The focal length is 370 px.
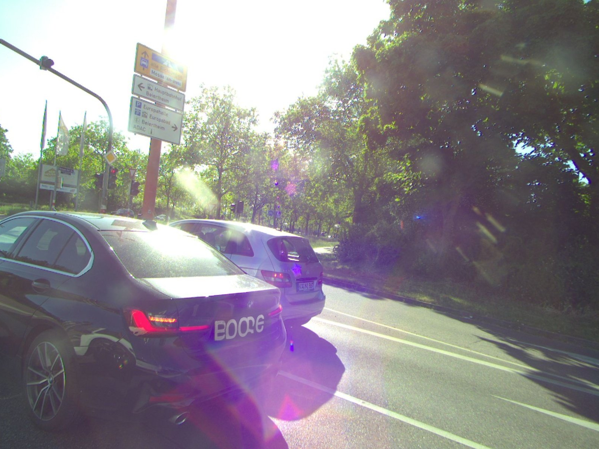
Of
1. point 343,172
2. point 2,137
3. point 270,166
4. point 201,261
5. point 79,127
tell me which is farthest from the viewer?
point 2,137

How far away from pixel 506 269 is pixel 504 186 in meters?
4.79

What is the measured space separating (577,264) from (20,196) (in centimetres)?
7130

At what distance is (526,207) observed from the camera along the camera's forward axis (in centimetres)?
1520

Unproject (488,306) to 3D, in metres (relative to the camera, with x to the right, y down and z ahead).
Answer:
(5.63, 2.37, 11.31)

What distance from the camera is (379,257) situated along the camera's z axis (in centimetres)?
1576

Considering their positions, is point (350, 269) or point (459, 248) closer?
point (459, 248)

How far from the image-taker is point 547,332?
9008 mm

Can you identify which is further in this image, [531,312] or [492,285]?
[492,285]

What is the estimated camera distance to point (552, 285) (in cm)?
1137

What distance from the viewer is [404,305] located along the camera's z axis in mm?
10862

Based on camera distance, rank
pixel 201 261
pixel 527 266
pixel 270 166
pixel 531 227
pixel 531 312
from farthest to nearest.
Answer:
pixel 270 166 → pixel 531 227 → pixel 527 266 → pixel 531 312 → pixel 201 261

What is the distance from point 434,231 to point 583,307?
627cm

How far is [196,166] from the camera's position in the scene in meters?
33.2

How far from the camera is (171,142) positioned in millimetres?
13378

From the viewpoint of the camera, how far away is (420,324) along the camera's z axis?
8.26 meters

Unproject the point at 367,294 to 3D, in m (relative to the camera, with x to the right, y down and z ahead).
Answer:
(2.17, 2.18, 12.04)

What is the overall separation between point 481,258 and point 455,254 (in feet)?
4.82

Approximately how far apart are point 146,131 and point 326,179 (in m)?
21.6

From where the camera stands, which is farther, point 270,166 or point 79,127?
point 79,127

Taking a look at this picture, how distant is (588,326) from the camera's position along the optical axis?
32.6 ft

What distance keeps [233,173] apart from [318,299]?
35264 millimetres

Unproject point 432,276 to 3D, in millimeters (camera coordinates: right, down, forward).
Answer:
(4985, 1894, 14113)
